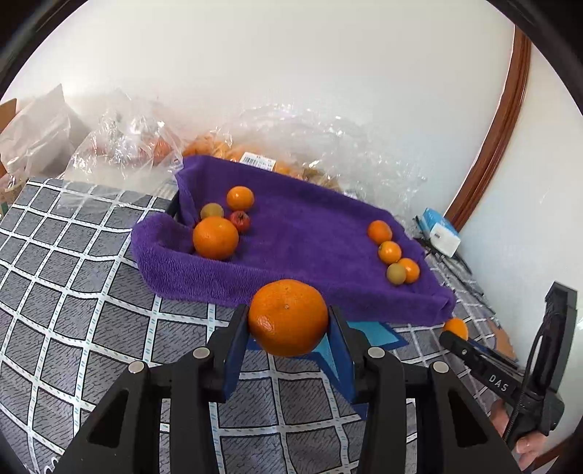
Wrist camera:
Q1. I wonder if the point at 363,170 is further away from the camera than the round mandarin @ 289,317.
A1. yep

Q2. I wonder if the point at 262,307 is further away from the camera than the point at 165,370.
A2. yep

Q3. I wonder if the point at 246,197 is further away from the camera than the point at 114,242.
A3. yep

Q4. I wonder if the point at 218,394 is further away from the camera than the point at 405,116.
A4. nope

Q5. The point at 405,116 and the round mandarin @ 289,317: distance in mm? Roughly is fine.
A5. 548 mm

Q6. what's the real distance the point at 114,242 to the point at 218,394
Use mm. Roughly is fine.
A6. 174 mm

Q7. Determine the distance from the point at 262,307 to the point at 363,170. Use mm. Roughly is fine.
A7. 394 mm

